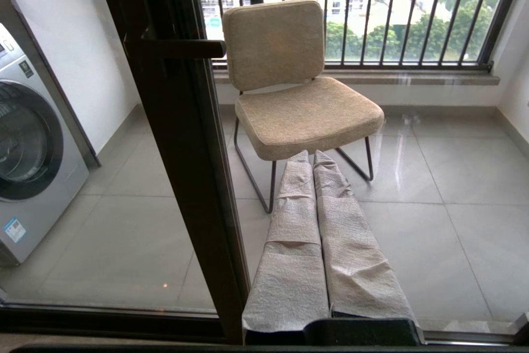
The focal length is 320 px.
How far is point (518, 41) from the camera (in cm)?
176.5
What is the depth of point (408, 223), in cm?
138.3
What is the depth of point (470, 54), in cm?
193.6
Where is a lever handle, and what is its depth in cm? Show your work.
Pixel: (176, 48)
Edges: (126, 48), (225, 49)
Size in pixels = sqrt((225 - 126)**2 + (49 - 48)**2) = 99 px
Physical size ~ 11.6 cm
Depth = focal length * physical size / size in pixels = 320 * 11.6 / 99 = 37.5 cm
